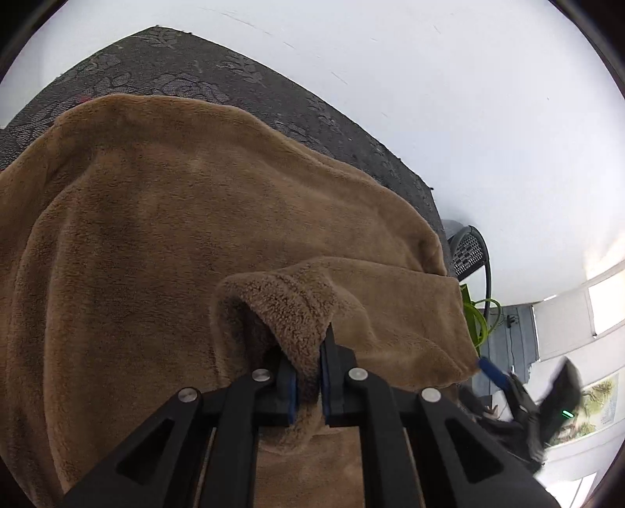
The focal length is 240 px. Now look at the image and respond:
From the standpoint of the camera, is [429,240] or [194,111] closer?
[194,111]

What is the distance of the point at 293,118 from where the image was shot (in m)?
0.305

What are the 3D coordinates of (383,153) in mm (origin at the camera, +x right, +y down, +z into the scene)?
(167, -249, 474)

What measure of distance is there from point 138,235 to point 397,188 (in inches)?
17.50

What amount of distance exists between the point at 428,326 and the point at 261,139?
10.66 inches

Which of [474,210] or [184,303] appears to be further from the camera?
[474,210]

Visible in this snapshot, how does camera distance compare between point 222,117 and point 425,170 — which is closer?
point 222,117

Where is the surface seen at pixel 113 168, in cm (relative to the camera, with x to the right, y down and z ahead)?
(-12.8, -6.4, 10.9)

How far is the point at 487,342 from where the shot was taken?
6.395 feet

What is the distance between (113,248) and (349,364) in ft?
0.454

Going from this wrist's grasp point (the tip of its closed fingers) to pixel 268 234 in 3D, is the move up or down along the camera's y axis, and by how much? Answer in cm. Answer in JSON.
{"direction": "up", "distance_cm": 5.9}

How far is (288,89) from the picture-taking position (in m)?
0.338

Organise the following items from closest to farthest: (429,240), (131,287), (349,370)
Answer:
1. (349,370)
2. (131,287)
3. (429,240)

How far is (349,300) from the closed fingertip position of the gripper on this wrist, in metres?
0.072

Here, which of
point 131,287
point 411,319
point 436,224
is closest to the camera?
point 131,287

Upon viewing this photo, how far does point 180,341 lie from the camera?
4.58 inches

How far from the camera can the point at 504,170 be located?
497 millimetres

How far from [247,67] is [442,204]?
67.8 cm

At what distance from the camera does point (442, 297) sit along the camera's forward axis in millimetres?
303

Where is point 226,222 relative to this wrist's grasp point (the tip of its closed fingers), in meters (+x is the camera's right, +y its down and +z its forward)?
(-0.057, -0.065, 0.030)

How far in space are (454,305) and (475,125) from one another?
44.4cm

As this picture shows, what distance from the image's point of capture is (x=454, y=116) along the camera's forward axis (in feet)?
1.292

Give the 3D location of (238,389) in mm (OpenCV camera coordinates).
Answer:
(-24, 42, 72)

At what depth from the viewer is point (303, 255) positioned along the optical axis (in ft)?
0.635

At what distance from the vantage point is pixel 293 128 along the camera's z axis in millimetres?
293

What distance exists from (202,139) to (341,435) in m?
0.260

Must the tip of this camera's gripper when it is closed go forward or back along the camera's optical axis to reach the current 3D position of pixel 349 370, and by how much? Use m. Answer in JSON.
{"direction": "back", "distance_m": 0.048}
